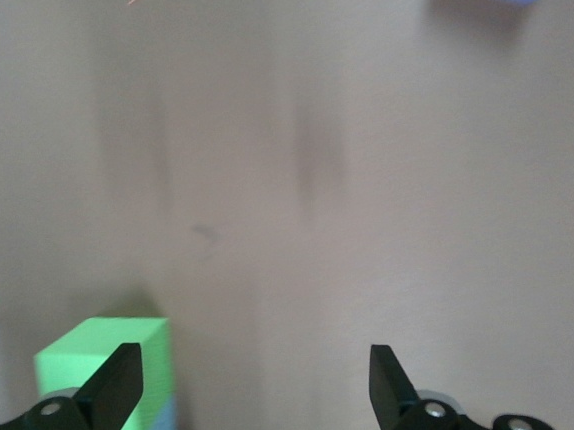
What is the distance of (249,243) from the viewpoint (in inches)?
10.71

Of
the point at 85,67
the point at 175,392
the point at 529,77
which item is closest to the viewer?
the point at 529,77

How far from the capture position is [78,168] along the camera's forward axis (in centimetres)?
27.5

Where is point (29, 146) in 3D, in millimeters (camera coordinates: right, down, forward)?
(-186, -49, 275)

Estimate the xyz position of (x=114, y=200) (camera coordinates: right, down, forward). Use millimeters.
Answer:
(-124, -10, 276)

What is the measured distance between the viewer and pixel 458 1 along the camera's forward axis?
24.1cm

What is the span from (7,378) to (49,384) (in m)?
0.11

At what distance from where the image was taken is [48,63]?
0.872ft

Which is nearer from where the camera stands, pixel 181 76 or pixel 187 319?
pixel 181 76

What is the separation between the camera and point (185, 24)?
0.836 feet

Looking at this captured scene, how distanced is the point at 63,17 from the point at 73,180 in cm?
11.1

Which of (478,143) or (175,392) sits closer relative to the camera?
(478,143)

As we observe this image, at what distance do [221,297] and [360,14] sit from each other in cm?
21.1

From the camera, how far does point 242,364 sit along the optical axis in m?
0.28

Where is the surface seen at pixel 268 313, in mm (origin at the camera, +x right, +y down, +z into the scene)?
(-13, 71, 277)

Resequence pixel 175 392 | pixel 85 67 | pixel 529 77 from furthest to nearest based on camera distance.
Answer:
1. pixel 175 392
2. pixel 85 67
3. pixel 529 77

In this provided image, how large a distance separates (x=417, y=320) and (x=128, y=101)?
0.824 ft

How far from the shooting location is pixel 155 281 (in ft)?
0.93

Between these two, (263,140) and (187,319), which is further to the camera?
(187,319)

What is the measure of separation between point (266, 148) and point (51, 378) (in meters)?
0.20

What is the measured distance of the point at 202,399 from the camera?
0.953 feet

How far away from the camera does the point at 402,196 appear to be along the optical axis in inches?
10.22

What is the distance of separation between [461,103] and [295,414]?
0.25 metres
